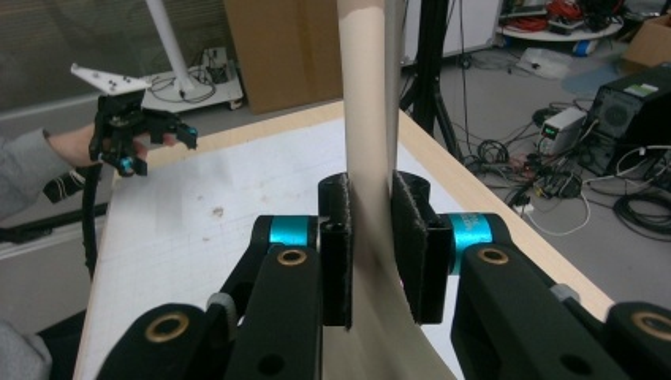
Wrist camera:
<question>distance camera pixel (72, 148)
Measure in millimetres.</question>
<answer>501 millimetres</answer>
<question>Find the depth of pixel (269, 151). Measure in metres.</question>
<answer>0.65 metres</answer>
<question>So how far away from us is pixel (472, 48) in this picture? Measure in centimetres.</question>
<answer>235 centimetres</answer>
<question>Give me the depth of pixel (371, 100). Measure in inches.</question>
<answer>4 inches</answer>
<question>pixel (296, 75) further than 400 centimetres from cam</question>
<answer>no</answer>
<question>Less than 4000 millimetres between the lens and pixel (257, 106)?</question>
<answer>yes</answer>
